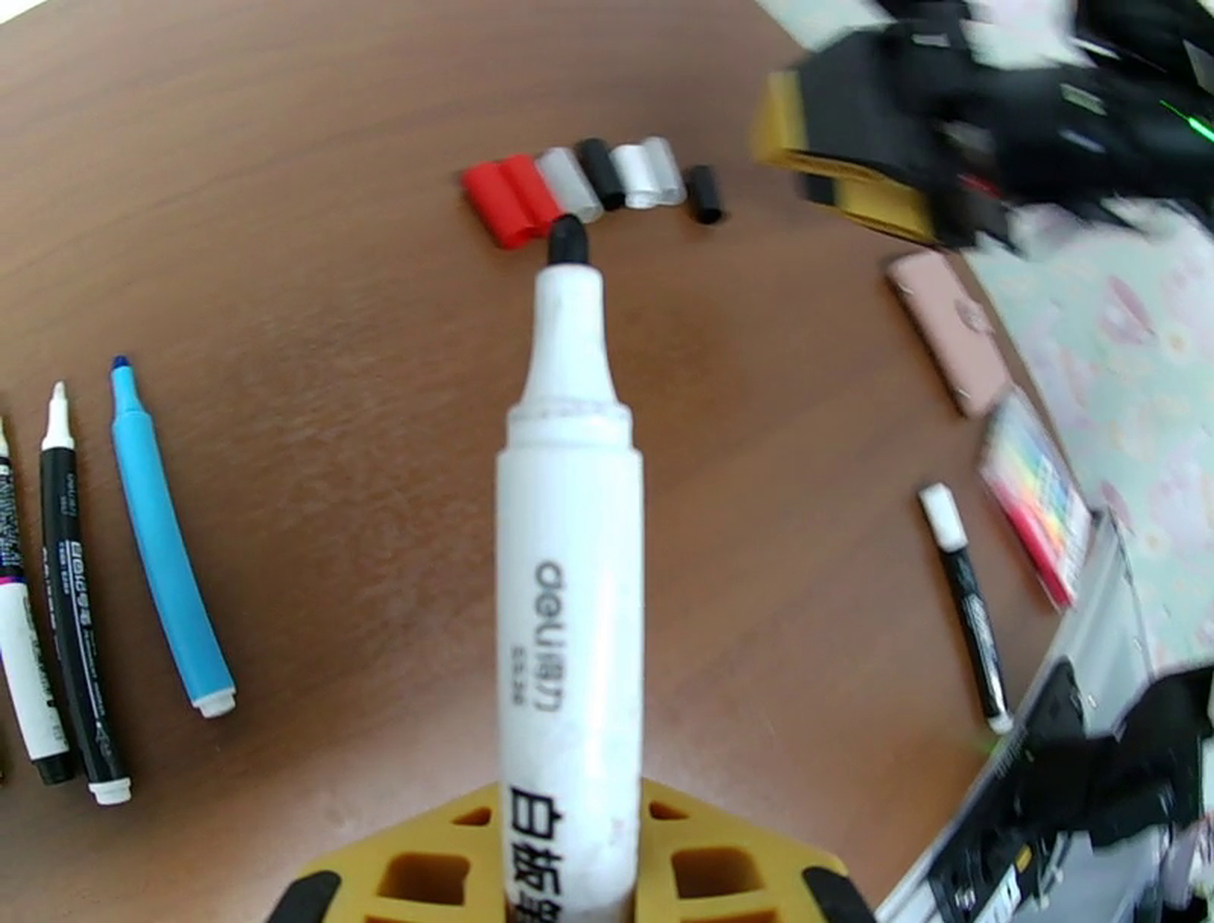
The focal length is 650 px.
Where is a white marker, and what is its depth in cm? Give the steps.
Position in the image: (571, 507)
Edges: (496, 569), (642, 569)
Span in the image = 642 − 496 = 146 px
Physical span ≈ 1.3 cm
Depth = focal length × physical span / span in the image = 650 × 1.3 / 146 = 5.8 cm
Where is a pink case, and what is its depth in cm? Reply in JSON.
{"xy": [950, 319], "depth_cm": 34.5}
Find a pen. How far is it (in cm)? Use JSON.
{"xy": [69, 603], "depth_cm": 13.9}
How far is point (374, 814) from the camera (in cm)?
17.0
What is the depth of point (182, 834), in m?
0.14
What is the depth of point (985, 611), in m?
0.28
